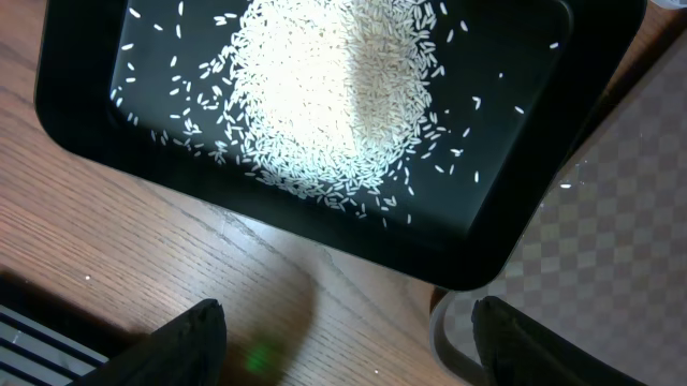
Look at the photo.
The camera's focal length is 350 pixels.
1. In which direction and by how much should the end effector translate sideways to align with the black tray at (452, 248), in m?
right by 0.073 m
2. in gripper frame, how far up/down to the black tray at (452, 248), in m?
down by 0.066 m
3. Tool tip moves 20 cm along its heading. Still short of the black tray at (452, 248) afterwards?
no
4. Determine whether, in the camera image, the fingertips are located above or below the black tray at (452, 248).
below
